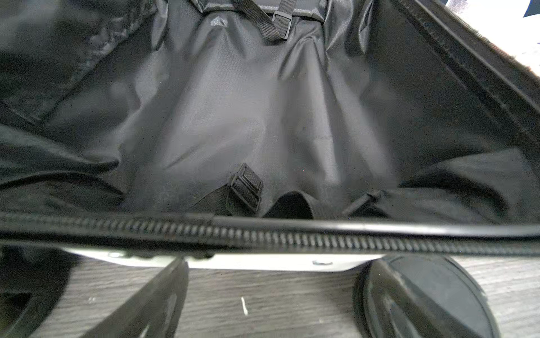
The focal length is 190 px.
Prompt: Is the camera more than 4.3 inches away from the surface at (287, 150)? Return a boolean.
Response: true

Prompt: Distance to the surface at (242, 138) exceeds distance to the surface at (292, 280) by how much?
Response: about 2.2 inches

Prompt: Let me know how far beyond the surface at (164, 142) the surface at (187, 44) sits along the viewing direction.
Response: about 3.2 inches

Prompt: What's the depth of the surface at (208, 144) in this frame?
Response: about 7.3 inches

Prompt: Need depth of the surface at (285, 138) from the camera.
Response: about 7.6 inches

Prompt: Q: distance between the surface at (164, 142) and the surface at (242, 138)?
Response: about 2.9 inches

